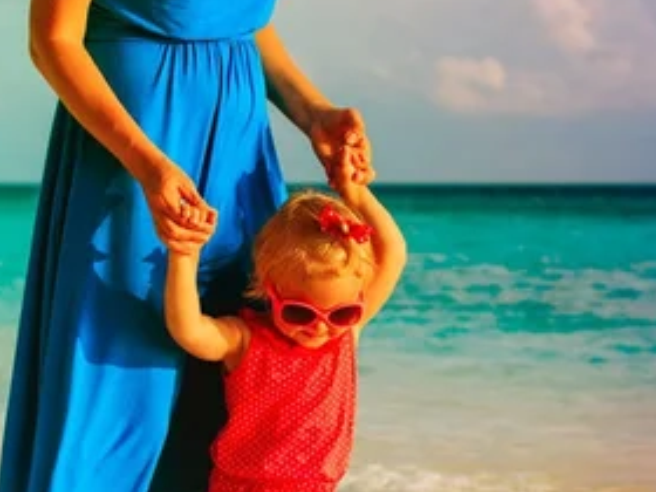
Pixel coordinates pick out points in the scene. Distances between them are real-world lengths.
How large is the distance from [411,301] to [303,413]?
10181 mm

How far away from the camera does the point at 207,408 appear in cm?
317

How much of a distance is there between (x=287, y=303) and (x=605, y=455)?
3903 millimetres

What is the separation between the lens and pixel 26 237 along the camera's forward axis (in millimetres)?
23332

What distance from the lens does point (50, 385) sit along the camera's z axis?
301 cm

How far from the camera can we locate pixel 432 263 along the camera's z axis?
17.8 metres

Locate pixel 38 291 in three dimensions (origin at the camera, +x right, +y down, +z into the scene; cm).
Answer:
(-45, 7, 310)

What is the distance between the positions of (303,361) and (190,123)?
1.33 ft

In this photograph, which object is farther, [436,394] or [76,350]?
[436,394]

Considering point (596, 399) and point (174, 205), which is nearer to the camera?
point (174, 205)

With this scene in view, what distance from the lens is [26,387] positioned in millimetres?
3110

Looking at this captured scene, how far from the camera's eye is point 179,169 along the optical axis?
285 centimetres

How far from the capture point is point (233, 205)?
3.09m

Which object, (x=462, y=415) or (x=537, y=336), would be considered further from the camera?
(x=537, y=336)

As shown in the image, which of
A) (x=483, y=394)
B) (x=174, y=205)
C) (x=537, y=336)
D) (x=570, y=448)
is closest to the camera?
(x=174, y=205)

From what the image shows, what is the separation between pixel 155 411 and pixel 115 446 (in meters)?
0.08

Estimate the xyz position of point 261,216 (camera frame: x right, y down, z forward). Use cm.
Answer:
(-11, -5, 314)

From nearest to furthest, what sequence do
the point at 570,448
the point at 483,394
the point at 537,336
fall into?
the point at 570,448 < the point at 483,394 < the point at 537,336

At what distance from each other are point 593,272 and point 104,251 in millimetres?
14499

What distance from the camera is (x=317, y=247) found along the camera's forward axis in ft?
9.60

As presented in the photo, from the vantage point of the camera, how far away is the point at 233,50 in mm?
3116

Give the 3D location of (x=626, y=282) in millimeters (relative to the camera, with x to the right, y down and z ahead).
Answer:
(2430, 295, 16085)

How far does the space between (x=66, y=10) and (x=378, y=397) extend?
545 cm
